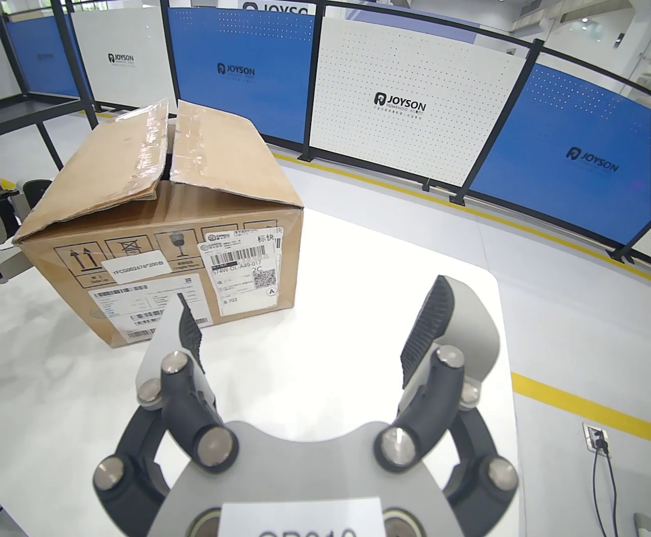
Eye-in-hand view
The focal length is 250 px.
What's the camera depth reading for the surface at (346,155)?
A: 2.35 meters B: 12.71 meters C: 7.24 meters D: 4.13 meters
A
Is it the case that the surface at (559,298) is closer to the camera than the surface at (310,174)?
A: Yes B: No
A
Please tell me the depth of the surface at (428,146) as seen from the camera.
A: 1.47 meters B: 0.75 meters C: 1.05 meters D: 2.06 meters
D
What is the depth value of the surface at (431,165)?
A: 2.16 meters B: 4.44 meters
A
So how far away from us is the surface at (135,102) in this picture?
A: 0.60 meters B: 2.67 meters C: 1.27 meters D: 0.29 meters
B
